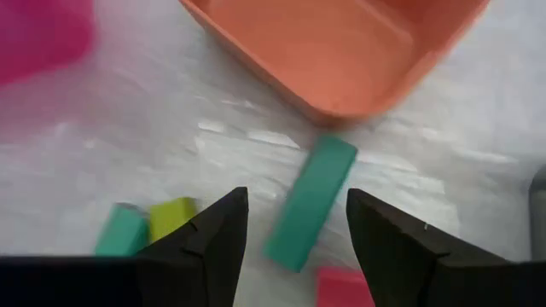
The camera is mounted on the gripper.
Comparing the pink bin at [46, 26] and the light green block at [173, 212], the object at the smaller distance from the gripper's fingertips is the light green block.
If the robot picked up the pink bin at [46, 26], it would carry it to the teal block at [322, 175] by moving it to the right in the frame.
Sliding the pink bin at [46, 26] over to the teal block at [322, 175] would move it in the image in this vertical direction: down.
